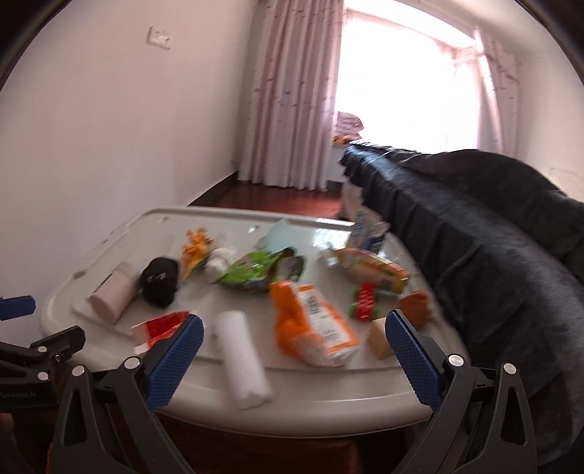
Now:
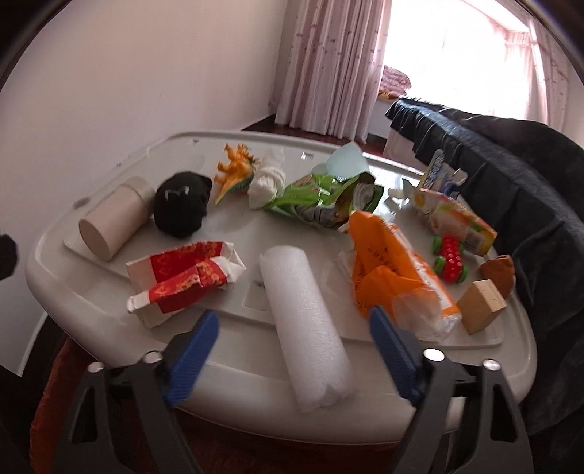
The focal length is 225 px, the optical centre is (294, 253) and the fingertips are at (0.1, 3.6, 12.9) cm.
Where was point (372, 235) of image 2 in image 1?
[285, 298]
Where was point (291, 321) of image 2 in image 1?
[231, 357]
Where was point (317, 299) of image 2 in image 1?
[249, 344]
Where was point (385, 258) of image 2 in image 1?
[293, 313]
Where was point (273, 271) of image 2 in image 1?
[222, 328]
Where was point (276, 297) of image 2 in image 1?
[223, 344]
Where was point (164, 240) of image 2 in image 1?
[150, 308]
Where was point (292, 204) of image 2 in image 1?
[233, 281]
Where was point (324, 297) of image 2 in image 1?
[255, 342]
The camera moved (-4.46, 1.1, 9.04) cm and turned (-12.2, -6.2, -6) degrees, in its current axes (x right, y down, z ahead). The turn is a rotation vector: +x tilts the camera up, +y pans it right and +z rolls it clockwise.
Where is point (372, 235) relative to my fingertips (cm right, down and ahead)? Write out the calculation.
In image 1: (285, 298)
Lens distortion: small
With the camera's turn undone = (285, 298) rotated by (12.2, 6.2, 6) degrees = (307, 250)
Disparity in x = 307 - 372 = -65 px
Pixels from centre = 307 - 294 = 13 px
Depth = (focal length · move right - pixels from centre · move ahead) / disparity = (225 · (-4.46) - 13 · 9.04) / (-65) = (-1003.5 - 117.52) / (-65) = -1121.02 / (-65) = 17.2 cm
Right of the camera ≈ 6.3 cm
Down from the camera ≈ -1.4 cm
Offset = (right, down, depth) - fingertips = (6.3, -1.4, 17.2) - (0.1, 3.6, 12.9) = (6.2, -5.0, 4.3) cm
Between the fingers? no
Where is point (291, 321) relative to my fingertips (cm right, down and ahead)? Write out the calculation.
In image 1: (231, 357)
Lens distortion: too large to triangulate
Depth by eye ≈ 12.9 cm
Right of the camera = (x - centre x) · depth / focal length = (291 - 294) · 12.9 / 225 = -0.2 cm
Down from the camera = (y - centre y) · depth / focal length = (321 - 253) · 12.9 / 225 = 3.9 cm
Offset = (right, down, depth) - fingertips = (-0.2, 3.9, 12.9) - (0.1, 3.6, 12.9) = (-0.3, 0.3, 0.0) cm
Between the fingers? yes
